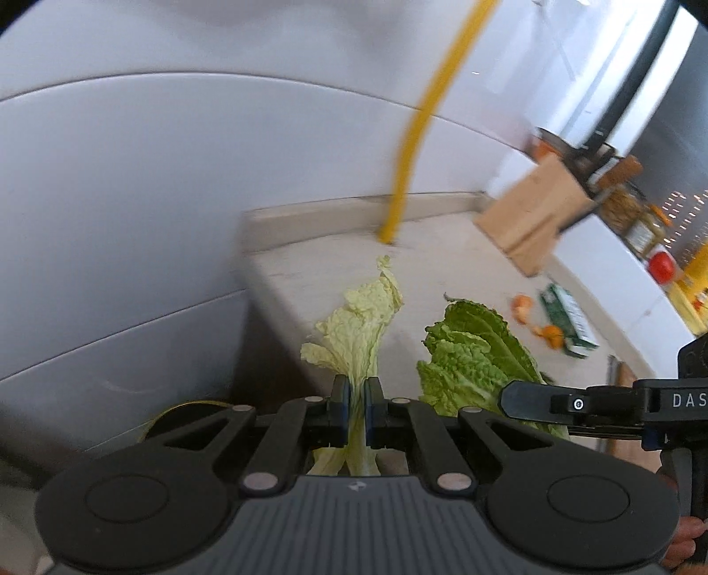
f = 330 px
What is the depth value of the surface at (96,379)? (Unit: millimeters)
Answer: Approx. 294 mm.
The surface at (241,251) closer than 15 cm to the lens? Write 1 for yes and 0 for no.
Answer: 0
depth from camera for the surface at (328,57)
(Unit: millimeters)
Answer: Approx. 214 mm.
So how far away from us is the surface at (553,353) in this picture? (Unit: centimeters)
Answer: Approx. 42.7 cm.
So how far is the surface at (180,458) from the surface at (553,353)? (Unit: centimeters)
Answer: Approx. 49.7 cm.
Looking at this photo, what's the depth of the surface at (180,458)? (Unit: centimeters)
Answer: Approx. 6.3 cm.
